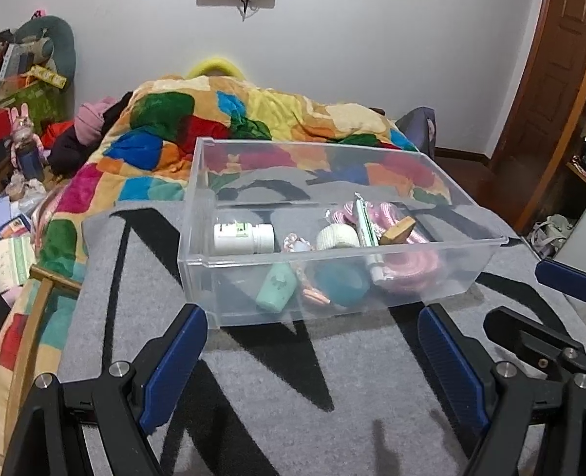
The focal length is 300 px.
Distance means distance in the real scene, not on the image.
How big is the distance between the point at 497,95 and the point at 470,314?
94.06 inches

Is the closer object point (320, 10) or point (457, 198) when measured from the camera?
point (457, 198)

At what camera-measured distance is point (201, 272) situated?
15.7 cm

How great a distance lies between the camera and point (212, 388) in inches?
6.65

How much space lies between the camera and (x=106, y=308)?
0.195 metres

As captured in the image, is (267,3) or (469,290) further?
(267,3)

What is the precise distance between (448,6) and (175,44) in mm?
1650

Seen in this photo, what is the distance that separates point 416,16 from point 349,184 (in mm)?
1737

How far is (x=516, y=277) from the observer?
275 mm

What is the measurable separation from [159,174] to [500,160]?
243.7 centimetres

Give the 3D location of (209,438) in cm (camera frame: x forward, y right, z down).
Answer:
(14.3, -5.1, 11.8)

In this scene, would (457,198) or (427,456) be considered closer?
(427,456)

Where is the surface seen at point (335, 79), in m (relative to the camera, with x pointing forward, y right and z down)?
(1.581, 0.239, -0.936)

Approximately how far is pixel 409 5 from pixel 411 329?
1.866m

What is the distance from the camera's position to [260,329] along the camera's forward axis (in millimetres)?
208

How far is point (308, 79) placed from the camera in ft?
5.129

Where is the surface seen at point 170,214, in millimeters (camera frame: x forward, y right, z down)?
(290, -126, -24)

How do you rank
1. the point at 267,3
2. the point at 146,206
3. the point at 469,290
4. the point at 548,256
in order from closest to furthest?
the point at 469,290
the point at 146,206
the point at 548,256
the point at 267,3

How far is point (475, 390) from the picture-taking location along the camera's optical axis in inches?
2.37

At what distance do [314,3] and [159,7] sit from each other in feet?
2.738

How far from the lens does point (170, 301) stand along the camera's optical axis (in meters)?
0.212

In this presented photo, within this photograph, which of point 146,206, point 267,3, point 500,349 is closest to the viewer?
point 500,349

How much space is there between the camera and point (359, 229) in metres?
0.254
